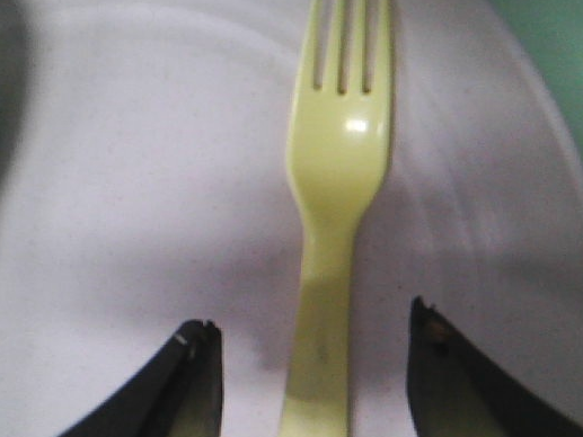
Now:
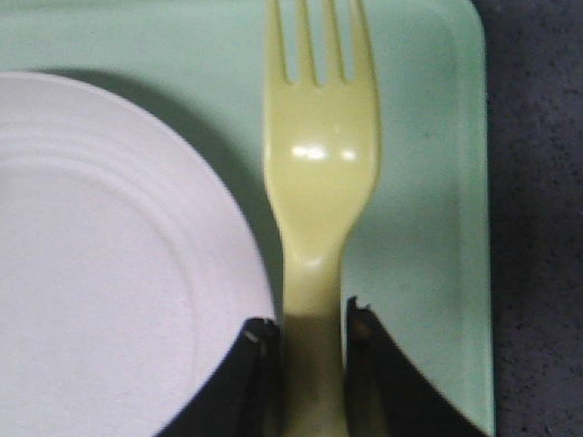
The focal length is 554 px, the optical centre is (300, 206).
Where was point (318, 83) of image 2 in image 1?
moved
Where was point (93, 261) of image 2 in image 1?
[255, 191]
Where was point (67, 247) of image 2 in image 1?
[213, 164]
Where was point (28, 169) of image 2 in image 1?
[149, 26]
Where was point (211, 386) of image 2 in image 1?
on the gripper
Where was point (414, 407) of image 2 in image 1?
on the gripper
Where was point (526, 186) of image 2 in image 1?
out of view
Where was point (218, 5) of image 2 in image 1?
out of view
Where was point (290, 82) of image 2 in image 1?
moved
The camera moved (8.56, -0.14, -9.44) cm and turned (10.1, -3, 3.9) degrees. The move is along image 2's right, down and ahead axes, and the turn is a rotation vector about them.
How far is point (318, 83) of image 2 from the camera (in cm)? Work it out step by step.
In image 1: it moved, so can't triangulate
Estimated depth ≈ 11.6 cm
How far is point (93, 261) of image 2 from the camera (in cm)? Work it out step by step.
In image 1: (255, 191)
Lens distortion: small
With the camera's turn undone = (255, 191) rotated by (-10.1, 3, -3.9) degrees = (286, 291)
Disparity in x = 286 - 93 = 193 px
Pixels from centre = 286 - 300 = -14 px
Depth = (focal length * move right - pixels from centre * move ahead) / disparity = (554 * 8.56 - (-14) * (-9.44)) / 193 = (4742.24 - 132.16) / 193 = 4610.08 / 193 = 23.9 cm
